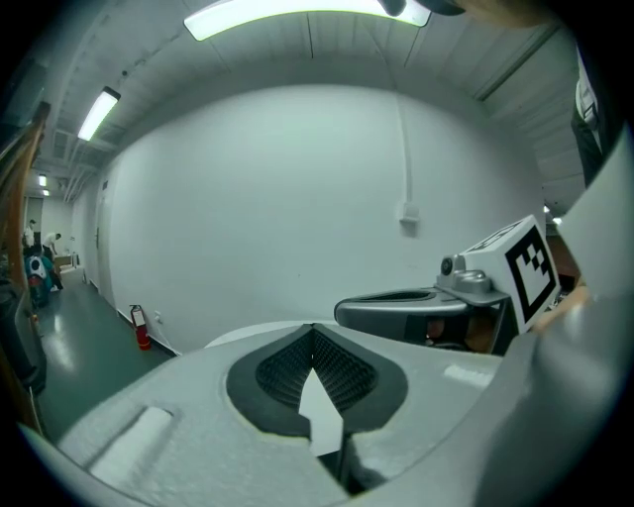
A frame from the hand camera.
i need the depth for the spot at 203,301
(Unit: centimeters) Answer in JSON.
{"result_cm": 82.6}
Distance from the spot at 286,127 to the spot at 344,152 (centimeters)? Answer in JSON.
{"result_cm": 37.8}
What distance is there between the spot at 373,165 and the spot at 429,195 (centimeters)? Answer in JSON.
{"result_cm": 35.5}
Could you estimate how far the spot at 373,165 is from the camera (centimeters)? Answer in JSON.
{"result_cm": 70.1}
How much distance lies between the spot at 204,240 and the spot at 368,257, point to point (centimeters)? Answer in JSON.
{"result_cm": 95.7}
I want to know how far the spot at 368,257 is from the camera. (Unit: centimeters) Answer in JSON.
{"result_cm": 73.2}
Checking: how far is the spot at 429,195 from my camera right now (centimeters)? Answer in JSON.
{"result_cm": 68.5}
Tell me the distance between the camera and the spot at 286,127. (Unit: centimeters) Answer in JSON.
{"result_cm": 72.0}
